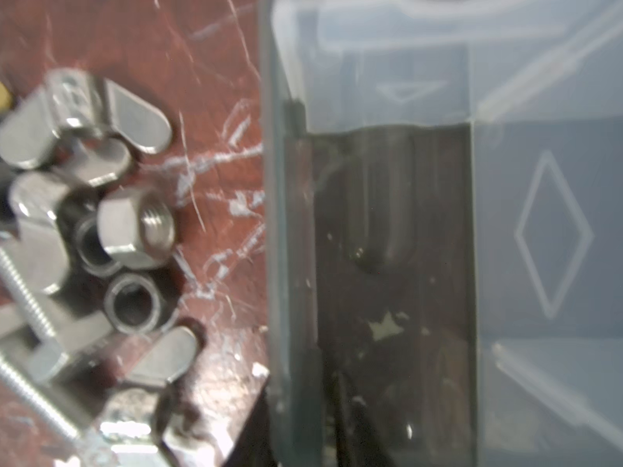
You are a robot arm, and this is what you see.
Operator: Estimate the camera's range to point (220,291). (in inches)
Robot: 4.0 inches.
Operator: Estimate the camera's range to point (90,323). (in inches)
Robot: 3.6 inches.
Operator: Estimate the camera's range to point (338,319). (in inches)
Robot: 3.9 inches.
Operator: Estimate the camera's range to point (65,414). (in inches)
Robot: 3.7 inches.
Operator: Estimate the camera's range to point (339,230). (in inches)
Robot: 3.9 inches.
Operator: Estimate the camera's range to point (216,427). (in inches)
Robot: 4.0 inches.
